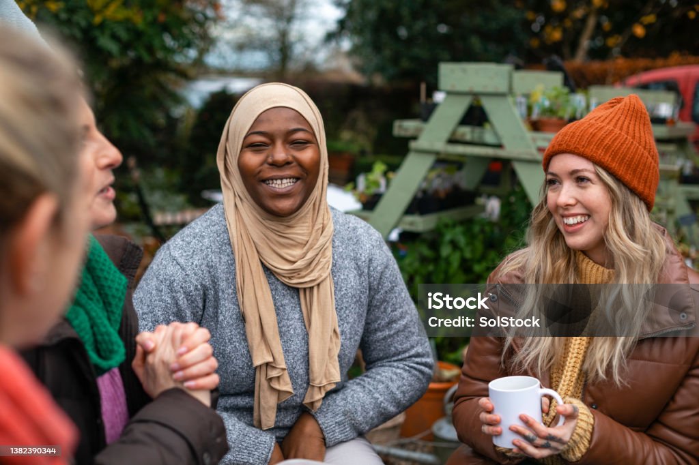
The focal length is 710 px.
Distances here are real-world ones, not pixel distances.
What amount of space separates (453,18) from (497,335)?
34.4 feet

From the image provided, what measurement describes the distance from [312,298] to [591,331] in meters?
0.87

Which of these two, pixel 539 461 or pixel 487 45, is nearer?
pixel 539 461

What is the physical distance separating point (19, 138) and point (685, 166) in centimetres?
572

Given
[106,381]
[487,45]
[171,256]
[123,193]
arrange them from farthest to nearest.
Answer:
1. [487,45]
2. [123,193]
3. [171,256]
4. [106,381]

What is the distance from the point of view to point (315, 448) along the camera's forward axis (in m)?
2.20

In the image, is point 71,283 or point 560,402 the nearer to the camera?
point 71,283

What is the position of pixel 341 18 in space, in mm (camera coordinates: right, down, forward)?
(-156, -4268, 14078)

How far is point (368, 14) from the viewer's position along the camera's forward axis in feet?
38.6

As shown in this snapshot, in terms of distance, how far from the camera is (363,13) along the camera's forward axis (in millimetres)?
11883

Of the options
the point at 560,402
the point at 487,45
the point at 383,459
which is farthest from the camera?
the point at 487,45

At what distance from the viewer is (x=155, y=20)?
6492mm

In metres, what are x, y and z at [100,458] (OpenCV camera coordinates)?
(-0.47, 0.43, 1.34)

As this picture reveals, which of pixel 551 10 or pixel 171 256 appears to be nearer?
pixel 171 256

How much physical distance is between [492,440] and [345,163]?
9026mm

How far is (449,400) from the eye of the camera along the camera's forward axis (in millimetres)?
3518

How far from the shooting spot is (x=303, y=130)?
7.62 feet

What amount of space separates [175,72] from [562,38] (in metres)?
9.92

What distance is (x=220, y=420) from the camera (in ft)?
4.94

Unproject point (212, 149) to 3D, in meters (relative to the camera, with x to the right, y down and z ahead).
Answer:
(-1.69, -1.02, 8.73)

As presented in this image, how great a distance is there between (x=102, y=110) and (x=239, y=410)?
552 cm

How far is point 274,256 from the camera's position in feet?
7.52

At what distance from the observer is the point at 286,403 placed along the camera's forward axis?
225 cm
